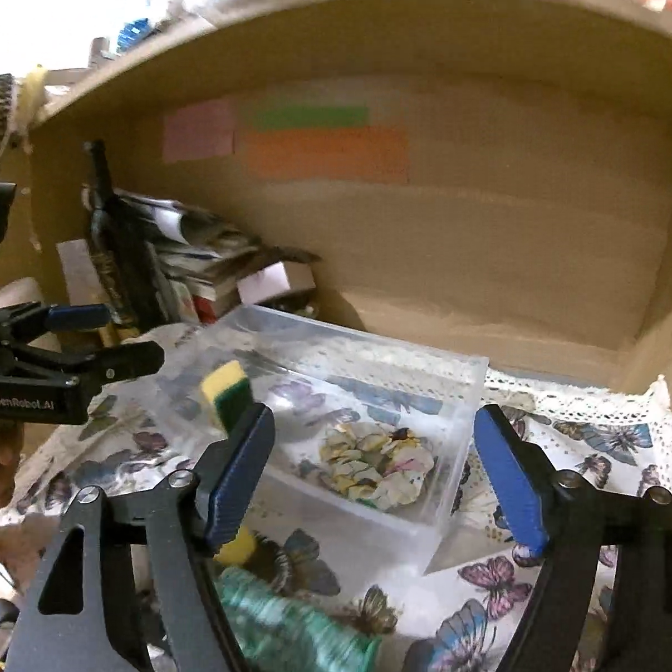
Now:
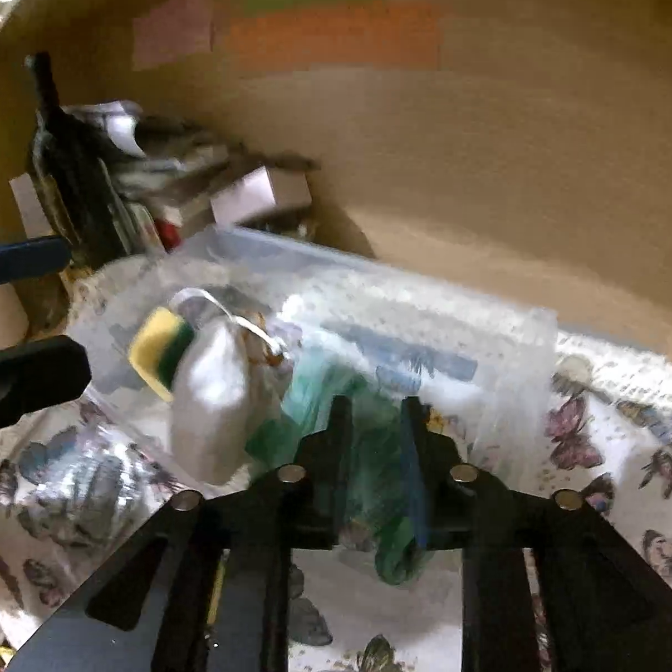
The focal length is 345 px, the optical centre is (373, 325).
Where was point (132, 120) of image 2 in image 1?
[177, 213]
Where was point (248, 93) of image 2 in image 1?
[263, 195]
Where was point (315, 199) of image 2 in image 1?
[318, 284]
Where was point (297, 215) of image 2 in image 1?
[305, 297]
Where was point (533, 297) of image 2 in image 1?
[491, 353]
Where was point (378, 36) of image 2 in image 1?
[362, 155]
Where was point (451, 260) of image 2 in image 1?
[424, 328]
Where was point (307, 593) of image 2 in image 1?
[321, 556]
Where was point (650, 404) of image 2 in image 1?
[587, 423]
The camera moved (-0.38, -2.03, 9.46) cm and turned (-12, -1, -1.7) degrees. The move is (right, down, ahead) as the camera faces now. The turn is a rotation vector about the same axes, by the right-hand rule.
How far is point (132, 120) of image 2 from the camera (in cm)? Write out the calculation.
In image 1: (177, 213)
Lens distortion: too large to triangulate
Estimated depth ≈ 19.6 cm
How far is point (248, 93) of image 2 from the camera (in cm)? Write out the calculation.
In image 1: (263, 195)
Lens distortion: too large to triangulate
Estimated depth ≈ 27.6 cm
